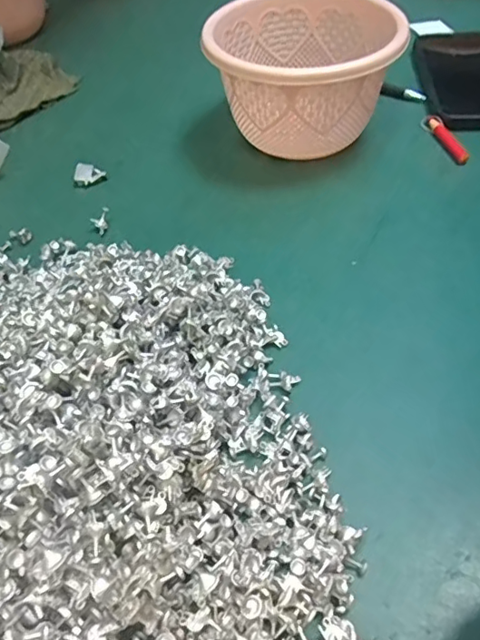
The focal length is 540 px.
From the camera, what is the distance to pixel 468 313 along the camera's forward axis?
322 millimetres

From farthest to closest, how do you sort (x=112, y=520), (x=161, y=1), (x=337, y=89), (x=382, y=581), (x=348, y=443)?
(x=161, y=1), (x=337, y=89), (x=348, y=443), (x=382, y=581), (x=112, y=520)

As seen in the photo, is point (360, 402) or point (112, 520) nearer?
point (112, 520)

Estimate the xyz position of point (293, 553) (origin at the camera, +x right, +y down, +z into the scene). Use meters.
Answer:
(0.023, 0.101, 0.234)

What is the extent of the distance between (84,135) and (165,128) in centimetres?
7.1

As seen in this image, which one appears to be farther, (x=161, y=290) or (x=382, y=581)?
(x=161, y=290)

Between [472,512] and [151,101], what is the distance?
44.6 centimetres

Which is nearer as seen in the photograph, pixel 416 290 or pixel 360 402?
pixel 360 402

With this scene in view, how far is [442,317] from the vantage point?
32.1 centimetres

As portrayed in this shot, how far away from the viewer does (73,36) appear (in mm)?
609

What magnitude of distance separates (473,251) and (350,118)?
13.4 cm

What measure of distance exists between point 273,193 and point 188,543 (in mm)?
267

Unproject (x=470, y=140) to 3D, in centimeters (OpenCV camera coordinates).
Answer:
(18.8, -14.7, 43.7)

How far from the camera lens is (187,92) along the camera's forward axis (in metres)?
0.520

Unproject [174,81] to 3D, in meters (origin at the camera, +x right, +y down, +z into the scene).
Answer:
(-0.065, -0.238, 0.536)

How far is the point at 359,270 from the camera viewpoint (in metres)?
0.354

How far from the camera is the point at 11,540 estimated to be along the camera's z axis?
0.649 feet

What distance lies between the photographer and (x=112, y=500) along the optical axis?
0.709 feet

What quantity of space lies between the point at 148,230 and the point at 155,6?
1.342 ft

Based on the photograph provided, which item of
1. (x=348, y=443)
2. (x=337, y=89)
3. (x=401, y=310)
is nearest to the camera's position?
(x=348, y=443)

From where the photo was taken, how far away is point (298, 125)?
392 millimetres

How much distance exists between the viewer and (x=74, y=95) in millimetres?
522

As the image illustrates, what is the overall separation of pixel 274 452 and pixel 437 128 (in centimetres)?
31.5
